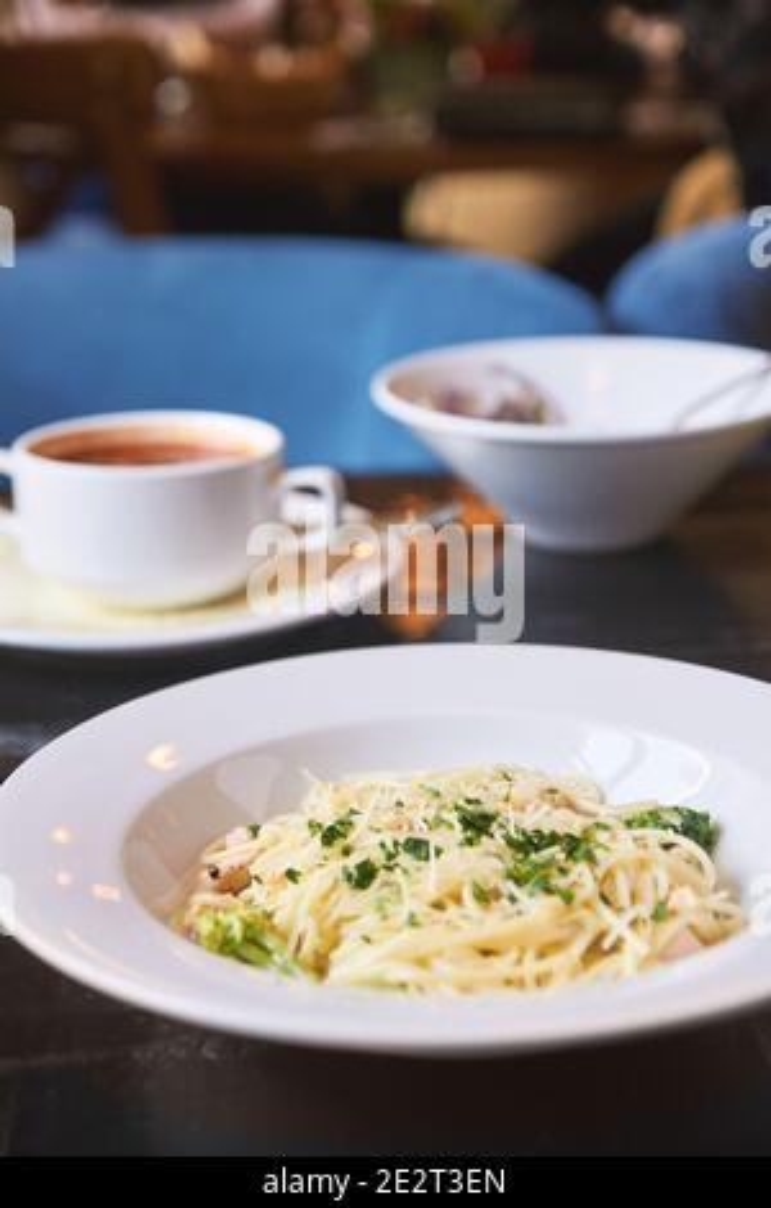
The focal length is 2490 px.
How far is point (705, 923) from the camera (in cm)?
71.8
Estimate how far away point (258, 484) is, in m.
1.051
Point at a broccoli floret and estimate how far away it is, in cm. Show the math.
Pixel: (242, 939)
Endpoints: (196, 916), (299, 967)
Size in the image = √((299 − 196)² + (967 − 916)²) = 115 px
True size ≈ 3.3 cm
Distance from the camera = focal length × true size / size in the image = 2490 × 3.3 / 115 = 71.5 cm
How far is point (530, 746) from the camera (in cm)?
86.6
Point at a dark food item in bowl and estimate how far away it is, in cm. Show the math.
Pixel: (494, 399)
Endpoints: (417, 399), (556, 409)
Size in the image = √((556 − 417)² + (409 − 399)²) = 139 px
True size ≈ 6.8 cm
Distance from the camera = focal length × true size / size in the image = 2490 × 6.8 / 139 = 121.8 cm
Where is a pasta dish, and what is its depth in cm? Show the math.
Pixel: (463, 885)
Endpoints: (186, 900), (720, 885)
Size in the image = √((720 − 186)² + (900 − 885)²) = 534 px
True size ≈ 15.8 cm
Distance from the camera = focal length × true size / size in the image = 2490 × 15.8 / 534 = 73.7 cm
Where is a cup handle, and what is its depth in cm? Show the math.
Pixel: (317, 505)
Endpoints: (286, 471), (337, 523)
Size in the image = √((337 − 286)² + (523 − 471)²) = 73 px
True size ≈ 3.2 cm
Distance from the camera = focal length × true size / size in the image = 2490 × 3.2 / 73 = 109.2 cm
